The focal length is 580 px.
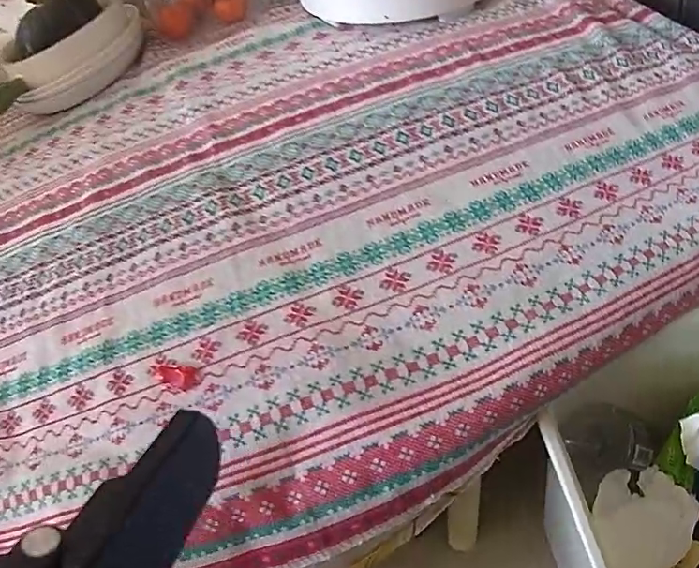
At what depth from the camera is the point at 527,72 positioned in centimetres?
42.4

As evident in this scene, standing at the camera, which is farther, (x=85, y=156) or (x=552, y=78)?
(x=85, y=156)

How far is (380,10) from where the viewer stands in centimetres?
47.9

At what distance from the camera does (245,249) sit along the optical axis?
362mm

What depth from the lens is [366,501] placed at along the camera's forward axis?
0.264 m

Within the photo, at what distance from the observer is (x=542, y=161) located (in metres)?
0.357

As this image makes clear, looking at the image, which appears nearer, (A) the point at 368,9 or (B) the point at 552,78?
(B) the point at 552,78

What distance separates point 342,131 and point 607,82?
0.209m

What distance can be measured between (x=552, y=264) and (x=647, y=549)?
0.612 ft

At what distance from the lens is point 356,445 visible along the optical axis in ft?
0.883

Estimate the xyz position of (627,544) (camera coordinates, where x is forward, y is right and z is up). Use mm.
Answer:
(293, 160, -161)

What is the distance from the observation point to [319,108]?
44.6 cm

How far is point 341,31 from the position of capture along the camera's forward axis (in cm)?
52.1

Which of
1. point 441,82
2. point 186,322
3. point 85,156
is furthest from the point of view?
point 85,156

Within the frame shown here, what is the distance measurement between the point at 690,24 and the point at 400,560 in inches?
25.65

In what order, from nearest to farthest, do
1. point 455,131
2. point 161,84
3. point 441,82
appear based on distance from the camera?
1. point 455,131
2. point 441,82
3. point 161,84

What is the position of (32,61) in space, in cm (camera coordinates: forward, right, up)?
(48.5, -32.9, 21.1)

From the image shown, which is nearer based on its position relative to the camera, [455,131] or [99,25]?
[455,131]

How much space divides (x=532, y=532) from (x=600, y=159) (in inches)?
14.02

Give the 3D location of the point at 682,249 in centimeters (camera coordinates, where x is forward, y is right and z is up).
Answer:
(28.4, 18.6, 1.8)

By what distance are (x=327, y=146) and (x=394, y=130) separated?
50 mm

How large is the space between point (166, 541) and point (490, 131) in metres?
0.356

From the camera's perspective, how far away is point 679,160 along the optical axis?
329 millimetres
